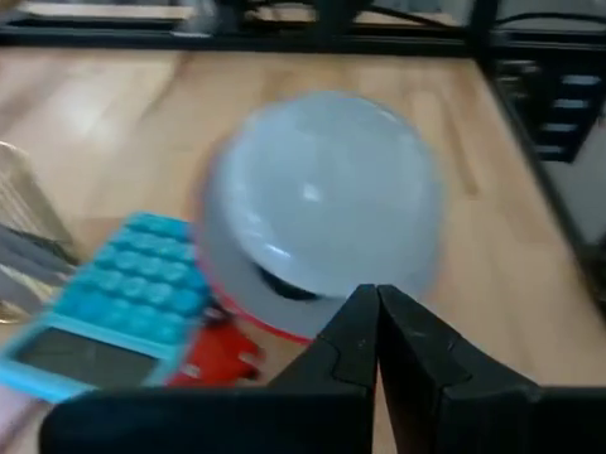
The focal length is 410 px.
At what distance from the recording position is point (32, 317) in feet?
1.020

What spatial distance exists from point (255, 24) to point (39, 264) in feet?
1.567

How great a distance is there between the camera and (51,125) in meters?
0.492

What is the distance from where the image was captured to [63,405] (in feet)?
0.117

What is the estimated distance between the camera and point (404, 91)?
0.532 meters

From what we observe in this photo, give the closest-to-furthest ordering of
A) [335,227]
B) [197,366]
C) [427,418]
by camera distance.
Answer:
[427,418], [335,227], [197,366]

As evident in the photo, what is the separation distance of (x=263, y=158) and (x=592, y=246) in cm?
27.6

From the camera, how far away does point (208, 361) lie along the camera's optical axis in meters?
0.252

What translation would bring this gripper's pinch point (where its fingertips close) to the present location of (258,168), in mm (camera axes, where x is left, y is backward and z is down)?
(36, -47, -42)

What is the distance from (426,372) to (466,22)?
64.2cm

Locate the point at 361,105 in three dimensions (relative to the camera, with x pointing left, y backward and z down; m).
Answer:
(-0.024, -0.164, -0.049)

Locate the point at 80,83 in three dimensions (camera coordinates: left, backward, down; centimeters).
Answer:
(29.1, -56.2, -18.8)

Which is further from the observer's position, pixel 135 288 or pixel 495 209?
pixel 495 209

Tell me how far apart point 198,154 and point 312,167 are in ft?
1.038

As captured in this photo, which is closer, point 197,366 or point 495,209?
point 197,366

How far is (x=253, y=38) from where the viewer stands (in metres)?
0.611

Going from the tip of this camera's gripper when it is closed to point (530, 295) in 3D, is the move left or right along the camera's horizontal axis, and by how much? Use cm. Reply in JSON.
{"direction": "right", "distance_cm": 15.7}

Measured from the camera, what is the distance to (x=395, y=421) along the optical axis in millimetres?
81

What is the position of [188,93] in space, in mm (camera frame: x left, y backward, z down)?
(144, -535, -170)

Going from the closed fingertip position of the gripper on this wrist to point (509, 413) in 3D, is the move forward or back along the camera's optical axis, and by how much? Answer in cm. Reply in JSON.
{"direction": "back", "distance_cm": 6.9}

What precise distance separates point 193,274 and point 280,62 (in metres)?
0.405

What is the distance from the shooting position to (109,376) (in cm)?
25.1

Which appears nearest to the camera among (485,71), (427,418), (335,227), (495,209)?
(427,418)

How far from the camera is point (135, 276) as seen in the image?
30.3 cm

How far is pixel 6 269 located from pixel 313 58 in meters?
0.468

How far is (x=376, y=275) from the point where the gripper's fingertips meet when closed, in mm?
41
